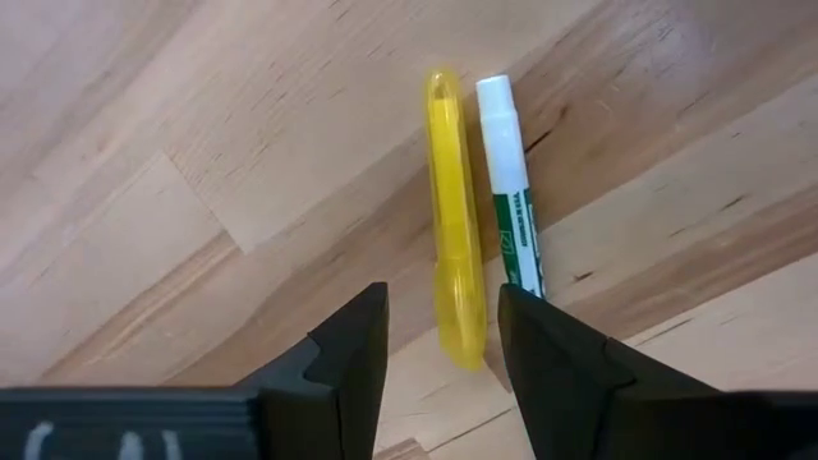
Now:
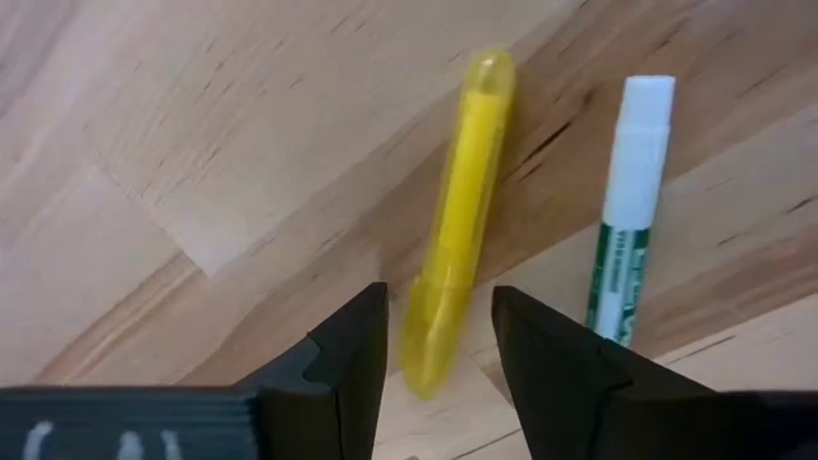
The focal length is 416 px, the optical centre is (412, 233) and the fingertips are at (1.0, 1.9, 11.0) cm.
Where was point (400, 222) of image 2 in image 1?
[412, 210]
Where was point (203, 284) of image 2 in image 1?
[240, 261]
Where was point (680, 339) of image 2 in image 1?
[646, 321]
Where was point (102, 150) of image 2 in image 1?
[173, 143]
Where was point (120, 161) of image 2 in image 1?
[186, 152]
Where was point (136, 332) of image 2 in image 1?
[172, 307]
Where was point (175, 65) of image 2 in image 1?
[244, 77]
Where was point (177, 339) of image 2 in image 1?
[209, 313]
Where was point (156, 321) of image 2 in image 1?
[192, 296]
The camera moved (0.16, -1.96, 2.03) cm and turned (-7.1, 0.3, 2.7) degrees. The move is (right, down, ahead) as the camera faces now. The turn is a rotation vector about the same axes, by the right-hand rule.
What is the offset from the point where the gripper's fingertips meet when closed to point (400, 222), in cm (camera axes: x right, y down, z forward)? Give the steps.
In image 1: (412, 210)
Lens distortion: small
Corrected for the turn = (412, 210) rotated by (7.1, -0.3, -2.7) degrees = (407, 158)
Parallax in y = 158 − 222 = -64 px
Pixels from centre = 158 − 233 = -75 px
Depth = (focal length × move down − pixels from centre × move ahead) / parallax = (416 × (-1.96) − (-75) × 2.03) / (-64) = (-815.36 − (-152.25)) / (-64) = -663.11 / (-64) = 10.4 cm
Right of the camera = (x − centre x) × depth / focal length = (400 − 412) × 10.4 / 416 = -0.3 cm
Down from the camera = (y − centre y) × depth / focal length = (222 − 233) × 10.4 / 416 = -0.3 cm
Offset = (right, down, depth) − fingertips = (-0.3, -0.3, 10.4) − (1.0, 1.9, 11.0) = (-1.3, -2.2, -0.6) cm
Would the fingertips close on that exact spot? no
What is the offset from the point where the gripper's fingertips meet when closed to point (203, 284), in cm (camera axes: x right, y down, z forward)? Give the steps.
In image 1: (240, 261)
Lens distortion: small
Corrected for the turn = (240, 261) rotated by (7.1, -0.3, -2.7) degrees = (238, 218)
Parallax in y = 218 − 284 = -66 px
Pixels from centre = 218 − 233 = -15 px
Depth = (focal length × move down − pixels from centre × move ahead) / parallax = (416 × (-1.96) − (-15) × 2.03) / (-66) = (-815.36 − (-30.45)) / (-66) = -784.91 / (-66) = 11.9 cm
Right of the camera = (x − centre x) × depth / focal length = (203 − 412) × 11.9 / 416 = -6.0 cm
Down from the camera = (y − centre y) × depth / focal length = (284 − 233) × 11.9 / 416 = 1.5 cm
Offset = (right, down, depth) − fingertips = (-6.0, 1.5, 11.9) − (1.0, 1.9, 11.0) = (-7.0, -0.4, 0.9) cm
Would the fingertips close on that exact spot? no
